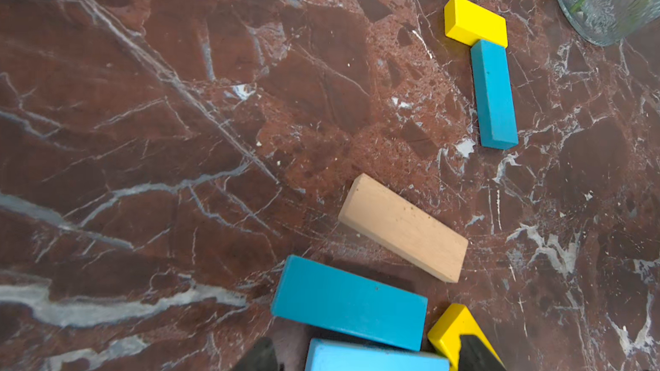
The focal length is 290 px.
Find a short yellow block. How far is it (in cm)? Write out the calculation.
Location: (472, 24)
Opposite edges: (444, 12), (507, 42)
Size in pixels = √((507 − 444)² + (42 − 12)²) = 70 px
Real size ≈ 6.5 cm
Depth = focal length × real size ÷ size in pixels = 290 × 6.5 ÷ 70 = 26.9 cm
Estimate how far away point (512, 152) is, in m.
0.261
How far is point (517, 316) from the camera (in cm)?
22.4
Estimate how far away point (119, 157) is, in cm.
14.5
